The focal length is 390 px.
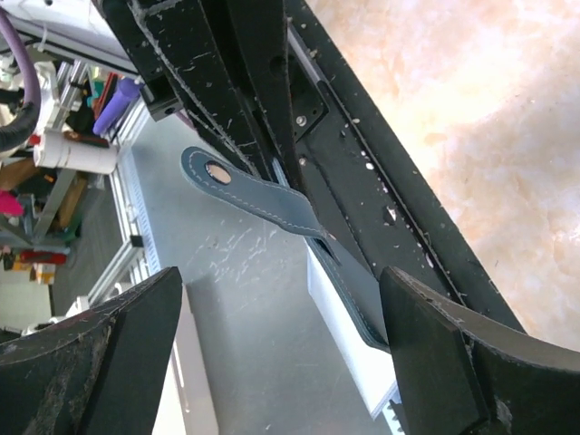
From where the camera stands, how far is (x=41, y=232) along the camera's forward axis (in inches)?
132.67

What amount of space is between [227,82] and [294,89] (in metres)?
0.397

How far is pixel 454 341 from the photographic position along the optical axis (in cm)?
8.4

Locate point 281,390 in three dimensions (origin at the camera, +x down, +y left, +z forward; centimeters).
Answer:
(22.4, 1.1, 50.6)

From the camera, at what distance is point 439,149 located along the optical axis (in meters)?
0.391

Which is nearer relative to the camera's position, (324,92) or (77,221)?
(324,92)

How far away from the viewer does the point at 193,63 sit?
144 mm

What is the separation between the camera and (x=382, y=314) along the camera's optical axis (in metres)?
0.147

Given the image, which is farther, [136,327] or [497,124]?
[497,124]

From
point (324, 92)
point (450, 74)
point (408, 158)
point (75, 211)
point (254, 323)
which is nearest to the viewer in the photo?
point (450, 74)

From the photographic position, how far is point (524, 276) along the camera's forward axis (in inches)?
12.92

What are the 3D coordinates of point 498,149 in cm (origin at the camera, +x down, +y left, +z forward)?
(-6.2, -18.8, 35.1)

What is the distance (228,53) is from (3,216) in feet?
10.858

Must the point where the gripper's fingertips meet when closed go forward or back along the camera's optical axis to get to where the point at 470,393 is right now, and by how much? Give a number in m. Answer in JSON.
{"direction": "back", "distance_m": 0.073}

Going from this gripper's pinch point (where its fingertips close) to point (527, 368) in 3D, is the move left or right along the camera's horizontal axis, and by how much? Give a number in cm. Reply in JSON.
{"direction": "right", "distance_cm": 4.1}

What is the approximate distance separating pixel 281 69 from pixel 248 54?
16 millimetres

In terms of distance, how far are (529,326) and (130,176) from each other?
0.815m

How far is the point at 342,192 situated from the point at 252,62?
324 millimetres

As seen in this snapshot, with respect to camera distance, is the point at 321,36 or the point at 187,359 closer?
the point at 321,36

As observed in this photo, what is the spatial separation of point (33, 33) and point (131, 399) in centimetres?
75.4

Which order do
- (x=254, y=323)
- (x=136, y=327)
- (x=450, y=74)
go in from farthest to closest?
(x=254, y=323) > (x=450, y=74) > (x=136, y=327)

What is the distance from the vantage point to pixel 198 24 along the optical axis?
0.134 metres

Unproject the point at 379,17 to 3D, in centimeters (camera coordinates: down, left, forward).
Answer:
(-23.2, -10.4, 45.4)

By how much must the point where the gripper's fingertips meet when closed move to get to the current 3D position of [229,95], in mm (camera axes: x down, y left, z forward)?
(-71, 21, 10)

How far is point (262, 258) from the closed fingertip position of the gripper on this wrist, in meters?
0.406

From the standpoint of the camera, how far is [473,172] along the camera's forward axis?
36.6 centimetres

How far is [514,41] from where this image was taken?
1.144 ft
